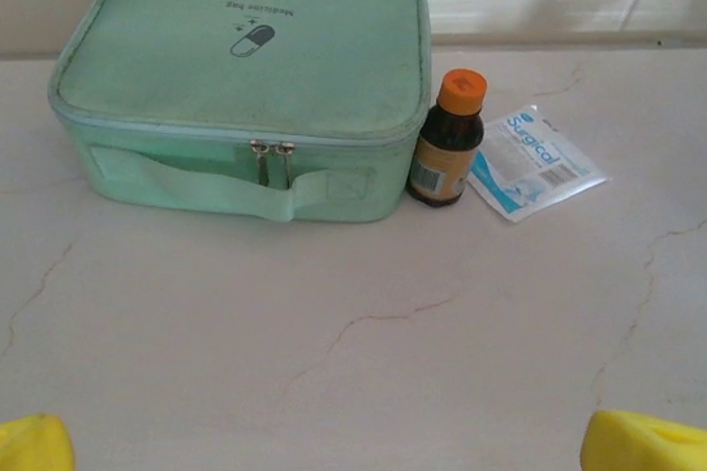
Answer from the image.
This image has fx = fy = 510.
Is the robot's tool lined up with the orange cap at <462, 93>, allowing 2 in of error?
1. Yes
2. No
2
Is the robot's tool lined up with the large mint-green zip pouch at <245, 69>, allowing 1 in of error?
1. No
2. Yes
1
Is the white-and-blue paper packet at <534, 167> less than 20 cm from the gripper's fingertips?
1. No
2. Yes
1
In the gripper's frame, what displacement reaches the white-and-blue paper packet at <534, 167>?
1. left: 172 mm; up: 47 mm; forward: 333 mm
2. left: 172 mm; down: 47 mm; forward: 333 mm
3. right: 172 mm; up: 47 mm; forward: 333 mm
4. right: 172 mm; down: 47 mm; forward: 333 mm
4
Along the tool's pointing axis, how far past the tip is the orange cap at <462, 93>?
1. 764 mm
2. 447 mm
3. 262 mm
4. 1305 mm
3
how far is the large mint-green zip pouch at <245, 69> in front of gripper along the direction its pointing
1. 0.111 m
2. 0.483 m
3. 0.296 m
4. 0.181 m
3
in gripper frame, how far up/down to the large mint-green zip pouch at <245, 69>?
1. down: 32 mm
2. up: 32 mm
2
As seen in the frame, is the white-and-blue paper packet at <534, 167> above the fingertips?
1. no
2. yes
2
